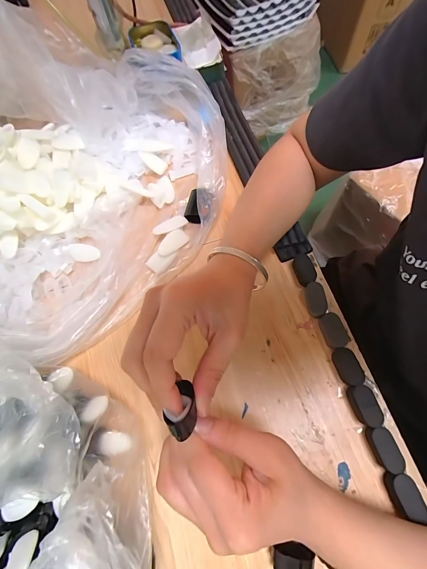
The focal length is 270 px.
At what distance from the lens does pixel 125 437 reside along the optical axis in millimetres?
265

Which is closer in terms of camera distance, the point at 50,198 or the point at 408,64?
the point at 408,64

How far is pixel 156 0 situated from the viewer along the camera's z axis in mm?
522

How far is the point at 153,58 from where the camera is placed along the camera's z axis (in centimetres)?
33.7

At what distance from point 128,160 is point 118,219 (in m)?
0.110

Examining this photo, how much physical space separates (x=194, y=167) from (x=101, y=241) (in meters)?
0.174

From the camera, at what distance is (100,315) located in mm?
307

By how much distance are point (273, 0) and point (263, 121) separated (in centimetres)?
37.6

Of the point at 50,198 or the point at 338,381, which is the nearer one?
the point at 338,381

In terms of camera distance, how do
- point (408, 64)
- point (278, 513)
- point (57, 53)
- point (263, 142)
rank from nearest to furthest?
point (278, 513) < point (408, 64) < point (57, 53) < point (263, 142)

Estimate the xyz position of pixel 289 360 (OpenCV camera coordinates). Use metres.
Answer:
(0.082, 0.082, 0.291)

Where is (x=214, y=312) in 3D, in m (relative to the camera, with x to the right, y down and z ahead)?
(0.001, 0.019, 0.181)

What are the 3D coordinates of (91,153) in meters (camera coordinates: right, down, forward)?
(-0.181, -0.195, 0.398)

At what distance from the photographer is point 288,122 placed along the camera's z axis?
128.0 centimetres

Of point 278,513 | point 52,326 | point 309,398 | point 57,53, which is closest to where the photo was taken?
point 278,513

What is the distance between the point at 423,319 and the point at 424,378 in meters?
0.083

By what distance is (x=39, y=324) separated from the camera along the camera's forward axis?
1.044 feet

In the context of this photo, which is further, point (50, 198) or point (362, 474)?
point (50, 198)

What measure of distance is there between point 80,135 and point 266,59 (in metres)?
0.988

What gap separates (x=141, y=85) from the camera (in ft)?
1.236

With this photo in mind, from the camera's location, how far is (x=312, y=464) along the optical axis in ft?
0.843

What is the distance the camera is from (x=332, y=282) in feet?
1.338

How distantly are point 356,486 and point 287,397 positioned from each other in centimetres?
9.3
